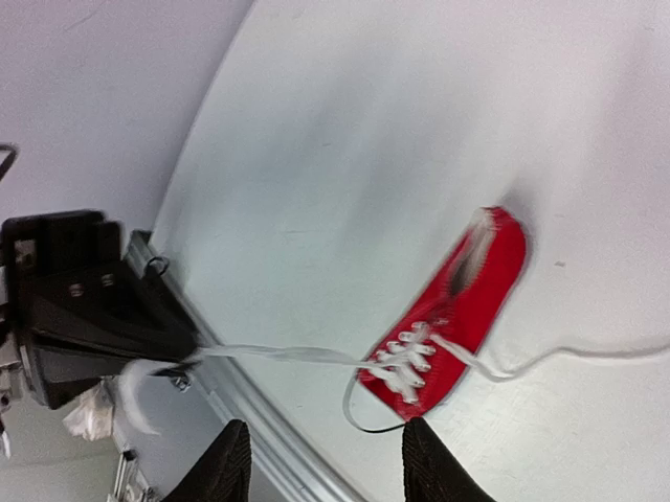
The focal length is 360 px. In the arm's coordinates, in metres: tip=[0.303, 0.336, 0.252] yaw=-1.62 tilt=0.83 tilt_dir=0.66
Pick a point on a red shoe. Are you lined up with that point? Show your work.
Red shoe: at (459, 303)
Spot straight below the gripper: (494, 336)
Error right in the image ≈ -0.021 m
Error up in the image ≈ 0.033 m
Image right, in the arm's axes = (cos(yaw), sin(yaw)) = (cos(-1.62), sin(-1.62)) = (-0.049, -0.999)
Image up, in the arm's axes = (-sin(yaw), cos(yaw)) = (0.999, -0.049)
Move = error right × image right + error up × image up = -0.021 × (-0.049, -0.999) + 0.033 × (0.999, -0.049) = (0.034, 0.019) m
New position = tip + move = (0.303, 0.336) + (0.034, 0.019) = (0.337, 0.355) m
Distance to move = √(0.034² + 0.019²) = 0.039 m
Lined up (within 0.02 m)? 0.039 ≥ 0.02, so no
